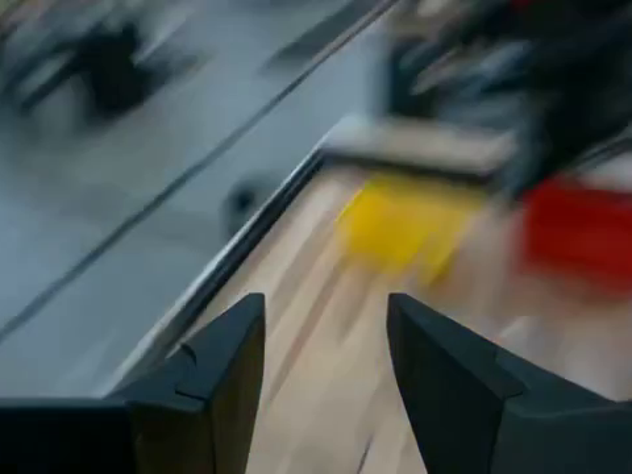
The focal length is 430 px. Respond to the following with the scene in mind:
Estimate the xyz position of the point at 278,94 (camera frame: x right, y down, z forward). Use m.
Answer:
(-0.308, -1.154, 3.443)

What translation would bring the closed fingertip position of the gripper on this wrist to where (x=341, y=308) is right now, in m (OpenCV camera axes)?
(0.027, 0.069, 0.423)

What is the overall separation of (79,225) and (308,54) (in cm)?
271.1

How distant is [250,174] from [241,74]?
171.1 cm

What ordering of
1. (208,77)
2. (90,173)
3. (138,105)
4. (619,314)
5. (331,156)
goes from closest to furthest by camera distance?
(619,314) < (331,156) < (90,173) < (138,105) < (208,77)

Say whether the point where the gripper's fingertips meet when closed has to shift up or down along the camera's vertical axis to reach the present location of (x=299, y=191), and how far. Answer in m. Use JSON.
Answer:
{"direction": "up", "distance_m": 0.098}

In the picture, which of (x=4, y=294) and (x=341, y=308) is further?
(x=4, y=294)

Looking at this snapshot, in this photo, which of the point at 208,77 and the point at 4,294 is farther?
the point at 208,77

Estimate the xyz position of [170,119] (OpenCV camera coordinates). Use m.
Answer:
(-1.142, -0.923, 3.286)

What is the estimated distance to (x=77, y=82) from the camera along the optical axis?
3.10 meters

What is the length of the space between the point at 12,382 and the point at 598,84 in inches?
77.70

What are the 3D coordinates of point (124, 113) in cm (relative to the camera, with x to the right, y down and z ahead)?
(-151.9, -97.5, 329.5)

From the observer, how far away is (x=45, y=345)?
169.1 centimetres

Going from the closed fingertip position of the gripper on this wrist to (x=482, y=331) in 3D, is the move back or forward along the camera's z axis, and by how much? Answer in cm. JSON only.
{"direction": "forward", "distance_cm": 38.4}

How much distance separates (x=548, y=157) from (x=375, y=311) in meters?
0.35

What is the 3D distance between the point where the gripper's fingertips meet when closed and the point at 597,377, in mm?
449

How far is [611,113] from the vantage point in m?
0.55

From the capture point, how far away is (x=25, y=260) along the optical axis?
2109 millimetres

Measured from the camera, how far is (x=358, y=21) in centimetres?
461.7

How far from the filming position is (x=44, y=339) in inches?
67.82

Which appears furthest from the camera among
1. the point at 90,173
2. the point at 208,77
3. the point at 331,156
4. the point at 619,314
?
the point at 208,77

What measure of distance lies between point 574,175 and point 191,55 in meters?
4.48

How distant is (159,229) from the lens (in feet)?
7.36

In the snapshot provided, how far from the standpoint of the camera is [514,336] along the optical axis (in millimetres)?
485

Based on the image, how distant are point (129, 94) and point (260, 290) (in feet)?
10.87

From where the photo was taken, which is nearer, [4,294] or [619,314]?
[619,314]

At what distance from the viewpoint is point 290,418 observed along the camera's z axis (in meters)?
0.43
